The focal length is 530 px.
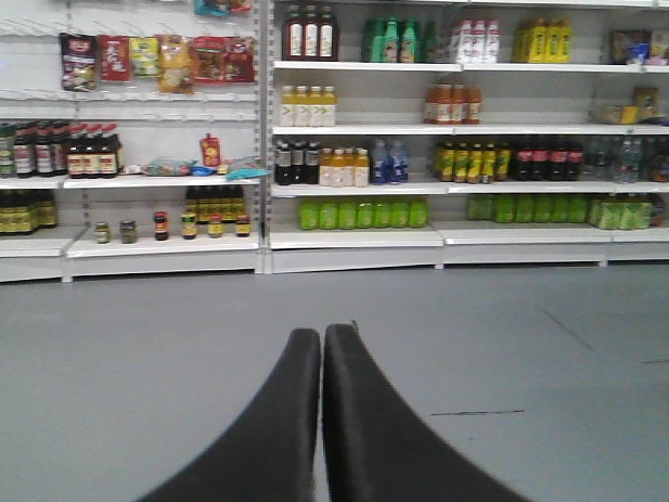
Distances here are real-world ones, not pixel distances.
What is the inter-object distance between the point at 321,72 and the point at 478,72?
0.824 metres

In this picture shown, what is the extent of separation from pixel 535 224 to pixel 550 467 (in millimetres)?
1757

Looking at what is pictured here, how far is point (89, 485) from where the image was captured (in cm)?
132.5

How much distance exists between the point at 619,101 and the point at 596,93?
5.66 inches

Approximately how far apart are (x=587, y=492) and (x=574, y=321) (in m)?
0.983

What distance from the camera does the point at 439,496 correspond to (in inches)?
2.92

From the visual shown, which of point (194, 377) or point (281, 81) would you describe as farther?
point (281, 81)

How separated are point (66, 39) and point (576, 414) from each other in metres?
2.556

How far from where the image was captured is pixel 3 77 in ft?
8.242

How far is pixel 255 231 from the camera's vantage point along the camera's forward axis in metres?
2.733

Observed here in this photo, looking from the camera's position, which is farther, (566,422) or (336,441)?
(566,422)

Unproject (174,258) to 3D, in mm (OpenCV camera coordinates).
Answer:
(-752, 36, 2502)

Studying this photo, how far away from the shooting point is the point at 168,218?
2.559 m

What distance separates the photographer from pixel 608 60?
282.3cm

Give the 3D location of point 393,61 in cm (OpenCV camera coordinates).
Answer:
(26.9, -87.3, 244.1)

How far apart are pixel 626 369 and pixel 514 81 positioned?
5.270 ft

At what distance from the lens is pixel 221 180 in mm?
2455

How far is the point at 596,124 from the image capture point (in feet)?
9.494

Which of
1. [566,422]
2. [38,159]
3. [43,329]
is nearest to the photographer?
[566,422]

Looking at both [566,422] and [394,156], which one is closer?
[566,422]

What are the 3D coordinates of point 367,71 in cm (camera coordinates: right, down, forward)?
(16.6, -91.9, 270.7)

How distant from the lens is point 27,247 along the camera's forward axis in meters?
2.452

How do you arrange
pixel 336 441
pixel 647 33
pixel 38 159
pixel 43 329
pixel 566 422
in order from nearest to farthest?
pixel 336 441 → pixel 566 422 → pixel 43 329 → pixel 38 159 → pixel 647 33
